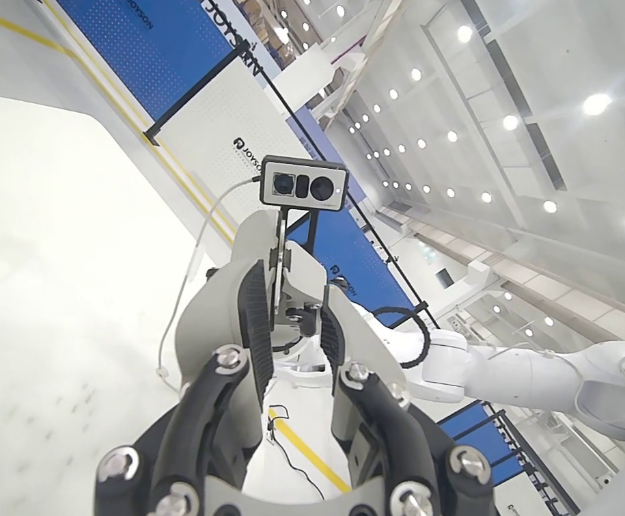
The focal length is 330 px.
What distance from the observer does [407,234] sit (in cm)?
700.1

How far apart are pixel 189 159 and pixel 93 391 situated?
8.741 feet

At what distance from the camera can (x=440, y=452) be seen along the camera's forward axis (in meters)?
0.07

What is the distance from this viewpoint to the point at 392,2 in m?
4.70

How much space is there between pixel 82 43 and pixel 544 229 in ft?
20.56

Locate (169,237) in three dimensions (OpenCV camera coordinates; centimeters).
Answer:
(-26.3, -3.8, 59.9)

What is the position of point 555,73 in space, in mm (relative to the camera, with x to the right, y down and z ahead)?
(2788, -2119, 3861)

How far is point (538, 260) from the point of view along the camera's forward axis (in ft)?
18.55

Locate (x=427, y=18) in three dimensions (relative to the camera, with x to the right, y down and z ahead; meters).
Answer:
(1.636, -3.390, 4.896)

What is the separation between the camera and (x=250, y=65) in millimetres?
2513

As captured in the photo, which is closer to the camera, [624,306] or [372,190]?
[624,306]

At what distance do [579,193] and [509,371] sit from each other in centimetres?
529.6

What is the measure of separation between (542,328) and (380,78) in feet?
17.70

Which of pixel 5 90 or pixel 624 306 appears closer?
pixel 5 90

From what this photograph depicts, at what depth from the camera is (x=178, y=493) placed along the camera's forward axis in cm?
5.5

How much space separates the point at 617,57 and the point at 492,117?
1839 millimetres

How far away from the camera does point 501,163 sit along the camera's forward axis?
535.9 cm

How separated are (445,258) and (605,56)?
12.638 ft

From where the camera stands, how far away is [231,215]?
2.86 m

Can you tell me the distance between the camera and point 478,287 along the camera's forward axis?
5.89 metres

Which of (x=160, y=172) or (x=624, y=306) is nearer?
(x=160, y=172)

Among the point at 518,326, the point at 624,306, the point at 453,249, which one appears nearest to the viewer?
the point at 624,306

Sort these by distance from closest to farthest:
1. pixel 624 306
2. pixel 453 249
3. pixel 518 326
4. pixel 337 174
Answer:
pixel 337 174, pixel 624 306, pixel 518 326, pixel 453 249
